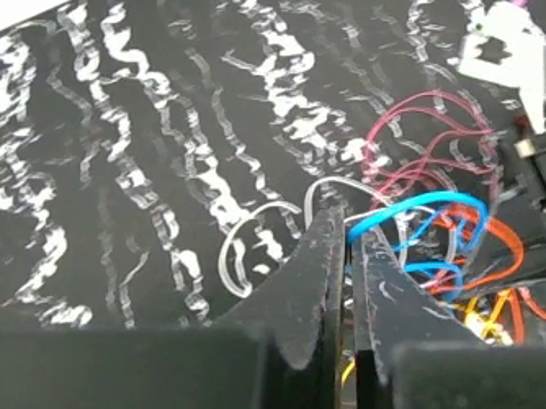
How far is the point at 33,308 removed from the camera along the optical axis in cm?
58.9

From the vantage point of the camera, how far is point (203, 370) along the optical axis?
36 millimetres

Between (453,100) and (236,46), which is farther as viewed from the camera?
(236,46)

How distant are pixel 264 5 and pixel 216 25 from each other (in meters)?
0.055

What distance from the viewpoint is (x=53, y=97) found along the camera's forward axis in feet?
2.193

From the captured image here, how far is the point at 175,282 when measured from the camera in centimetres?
57.7

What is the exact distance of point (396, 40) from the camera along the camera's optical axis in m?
0.633

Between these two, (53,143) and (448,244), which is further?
(53,143)

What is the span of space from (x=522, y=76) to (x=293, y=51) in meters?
0.329

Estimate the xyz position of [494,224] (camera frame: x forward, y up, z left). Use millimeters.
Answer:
(402, -14, -144)

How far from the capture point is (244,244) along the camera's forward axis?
579 mm

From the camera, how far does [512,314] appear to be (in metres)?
0.519

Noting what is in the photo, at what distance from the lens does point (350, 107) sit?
61.2 centimetres

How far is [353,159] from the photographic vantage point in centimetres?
59.2

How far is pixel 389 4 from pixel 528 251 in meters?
0.356

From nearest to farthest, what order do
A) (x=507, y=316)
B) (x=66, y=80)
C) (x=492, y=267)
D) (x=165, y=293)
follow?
(x=492, y=267) < (x=507, y=316) < (x=165, y=293) < (x=66, y=80)

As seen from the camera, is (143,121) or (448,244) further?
(143,121)

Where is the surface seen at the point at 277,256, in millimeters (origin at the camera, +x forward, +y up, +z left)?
(570, -44, -5)

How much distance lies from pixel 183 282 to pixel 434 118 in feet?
0.897

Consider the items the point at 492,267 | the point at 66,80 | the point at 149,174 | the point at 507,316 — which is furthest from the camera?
the point at 66,80

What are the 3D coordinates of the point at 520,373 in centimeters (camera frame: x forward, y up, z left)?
(3.4, -0.9, -1.3)

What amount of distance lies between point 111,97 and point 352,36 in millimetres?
250
